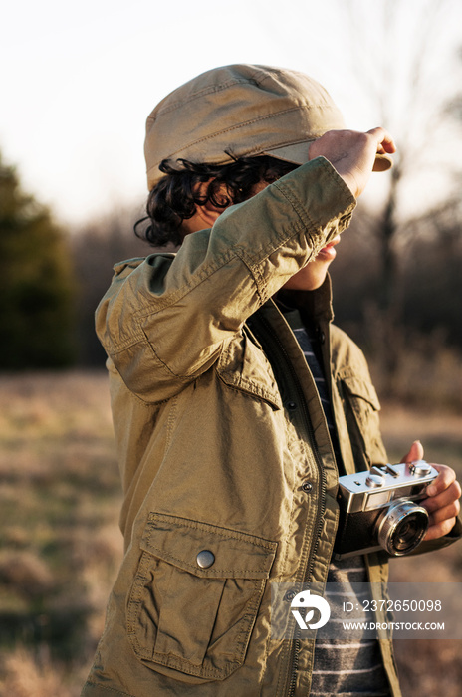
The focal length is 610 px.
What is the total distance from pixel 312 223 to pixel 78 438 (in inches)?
281

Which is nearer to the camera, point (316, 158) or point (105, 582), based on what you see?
point (316, 158)

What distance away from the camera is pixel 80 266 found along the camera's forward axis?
23.4m

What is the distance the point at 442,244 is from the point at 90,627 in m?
13.2

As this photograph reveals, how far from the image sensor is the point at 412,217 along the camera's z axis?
33.6 feet

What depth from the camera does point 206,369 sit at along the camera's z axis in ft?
4.01

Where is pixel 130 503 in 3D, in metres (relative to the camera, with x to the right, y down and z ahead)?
(-0.23, 0.36, 1.40)

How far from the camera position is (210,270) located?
109 cm

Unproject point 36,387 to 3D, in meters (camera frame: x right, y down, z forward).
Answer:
(-3.89, 0.78, 12.15)

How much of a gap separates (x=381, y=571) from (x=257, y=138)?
111 centimetres

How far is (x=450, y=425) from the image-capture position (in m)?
8.73

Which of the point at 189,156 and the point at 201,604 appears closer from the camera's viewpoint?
the point at 201,604

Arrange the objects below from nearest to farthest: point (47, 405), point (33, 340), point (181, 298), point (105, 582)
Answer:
point (181, 298) < point (105, 582) < point (47, 405) < point (33, 340)

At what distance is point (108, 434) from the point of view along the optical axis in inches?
323

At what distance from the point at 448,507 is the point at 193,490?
739mm

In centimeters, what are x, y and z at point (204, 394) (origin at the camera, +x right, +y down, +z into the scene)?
(-5, 10, 126)

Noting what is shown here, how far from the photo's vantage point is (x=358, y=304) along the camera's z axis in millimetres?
15891

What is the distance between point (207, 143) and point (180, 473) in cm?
74

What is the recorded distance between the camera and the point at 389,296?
1085 centimetres

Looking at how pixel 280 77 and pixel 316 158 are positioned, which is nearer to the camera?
pixel 316 158

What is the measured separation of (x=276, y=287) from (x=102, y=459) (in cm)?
581

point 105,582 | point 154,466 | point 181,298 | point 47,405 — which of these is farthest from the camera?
point 47,405

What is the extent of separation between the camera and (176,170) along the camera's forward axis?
4.80 ft
